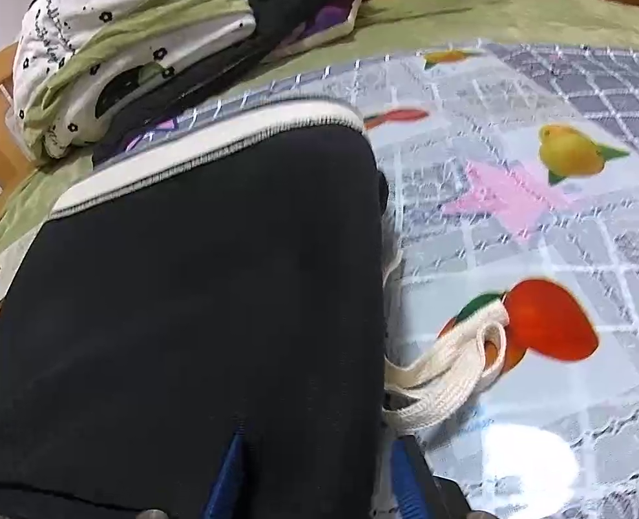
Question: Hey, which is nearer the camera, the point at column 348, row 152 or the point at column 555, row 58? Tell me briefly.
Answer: Going with the point at column 348, row 152.

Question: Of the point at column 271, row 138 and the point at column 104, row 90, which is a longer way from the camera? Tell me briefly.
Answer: The point at column 104, row 90 is further.

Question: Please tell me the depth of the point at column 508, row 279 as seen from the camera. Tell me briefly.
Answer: Approximately 194 mm.

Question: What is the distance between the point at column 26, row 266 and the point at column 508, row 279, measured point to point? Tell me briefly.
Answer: Roughly 336 mm.

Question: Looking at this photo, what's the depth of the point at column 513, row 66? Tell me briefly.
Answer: Estimated at 391 mm.

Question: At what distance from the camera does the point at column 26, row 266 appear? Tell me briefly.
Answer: Estimated at 256 mm.

